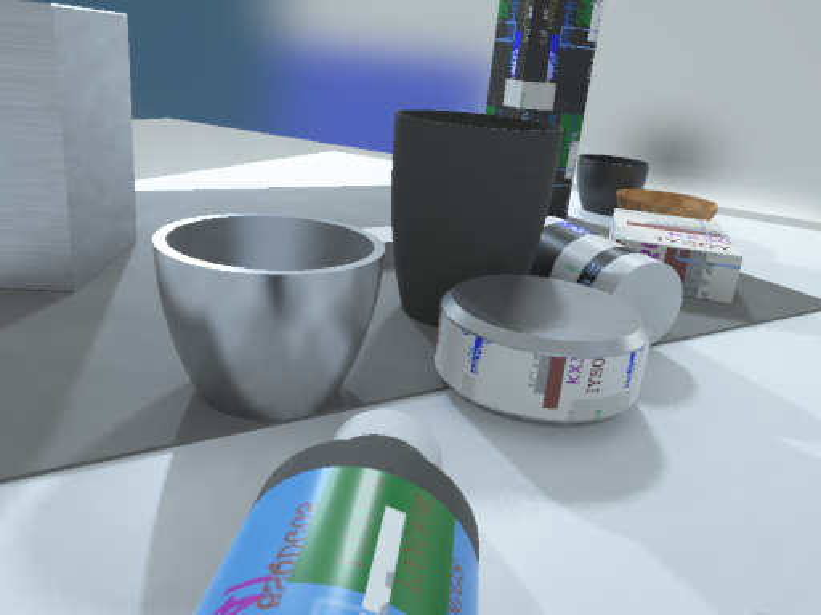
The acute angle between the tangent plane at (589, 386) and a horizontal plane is 90°.
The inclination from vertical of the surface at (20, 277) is 0°.
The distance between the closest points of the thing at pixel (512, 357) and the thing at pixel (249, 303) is 3.0 cm.
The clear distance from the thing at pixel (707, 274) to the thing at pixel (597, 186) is 12.5 cm.
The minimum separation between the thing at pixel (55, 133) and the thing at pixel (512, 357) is 18.3 cm.
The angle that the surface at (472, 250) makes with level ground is 83°.
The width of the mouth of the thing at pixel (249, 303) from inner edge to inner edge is 7.3 cm.
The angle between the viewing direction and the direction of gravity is 70°.
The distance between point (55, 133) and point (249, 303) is 16.9 cm.
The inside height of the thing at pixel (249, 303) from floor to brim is 5.5 cm.
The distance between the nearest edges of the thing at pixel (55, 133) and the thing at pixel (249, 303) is 9.7 cm.
